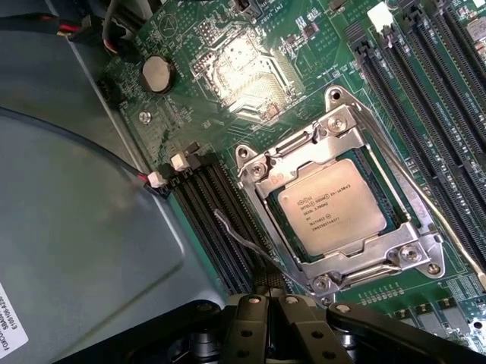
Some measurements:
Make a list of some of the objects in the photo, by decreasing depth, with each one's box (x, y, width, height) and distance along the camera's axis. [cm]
black memory slot: [173, 187, 68, 106]; 17.8 cm
black memory slot: [187, 172, 64, 118]; 17.5 cm
green motherboard: [104, 0, 382, 354]; 15.2 cm
black cable: [102, 0, 18, 54]; 14.8 cm
silver CPU processor: [235, 86, 210, 217]; 14.2 cm
metal CPU socket: [278, 159, 109, 97]; 14.2 cm
black cable: [0, 13, 59, 21]; 13.9 cm
black memory slot: [349, 25, 137, 243]; 12.8 cm
black memory slot: [382, 36, 104, 185]; 12.4 cm
black memory slot: [407, 12, 79, 153]; 11.9 cm
black memory slot: [431, 11, 55, 101]; 11.5 cm

